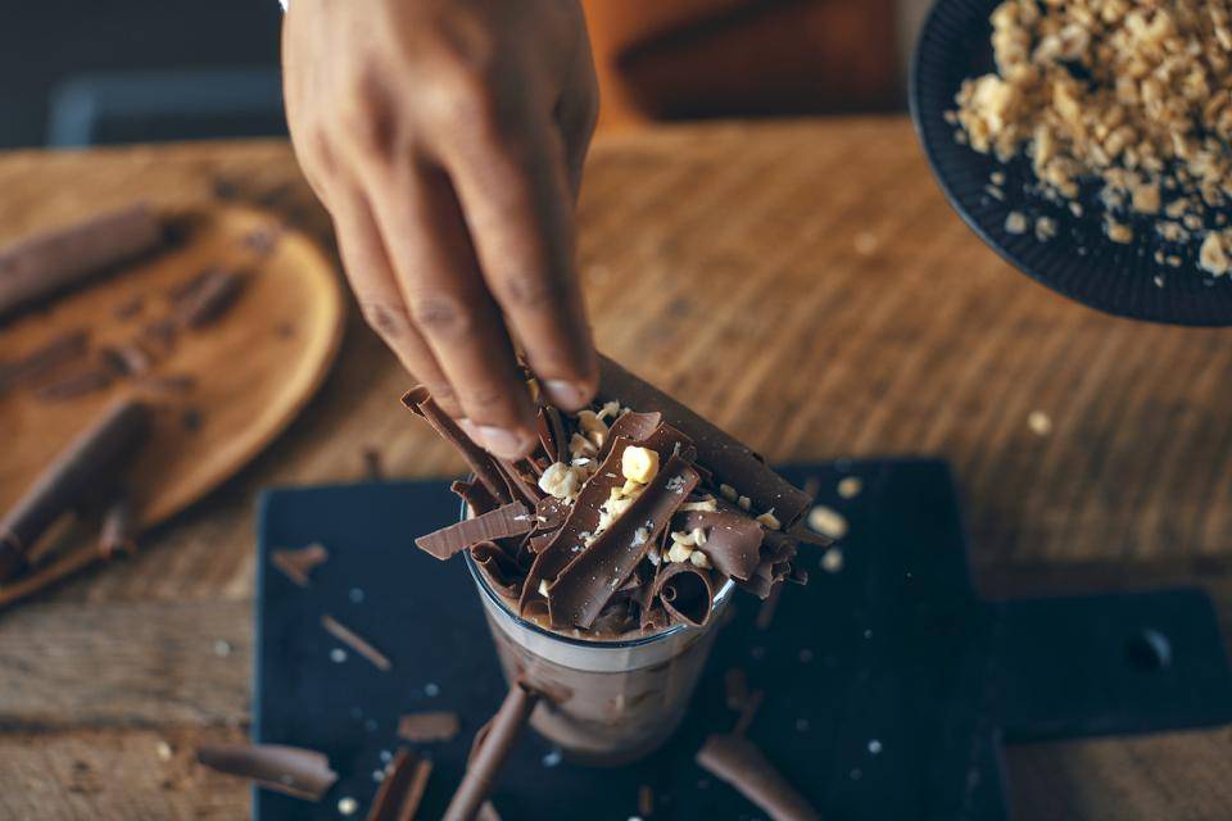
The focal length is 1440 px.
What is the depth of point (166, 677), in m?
0.530
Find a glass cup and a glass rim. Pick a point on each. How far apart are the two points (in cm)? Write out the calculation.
Glass cup: at (602, 680), depth ≈ 43.8 cm
Glass rim: at (587, 643), depth ≈ 41.3 cm
Offset across the image ≈ 1.6 cm
Depth offset = 43.8 − 41.3 = 2.5 cm
Total distance = √(offset across the image² + depth offset²) = √(1.6² + 2.5²) = 3.0 cm
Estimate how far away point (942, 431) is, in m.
0.582
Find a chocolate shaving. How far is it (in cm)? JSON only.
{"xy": [707, 443], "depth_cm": 44.1}
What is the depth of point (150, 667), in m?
0.532
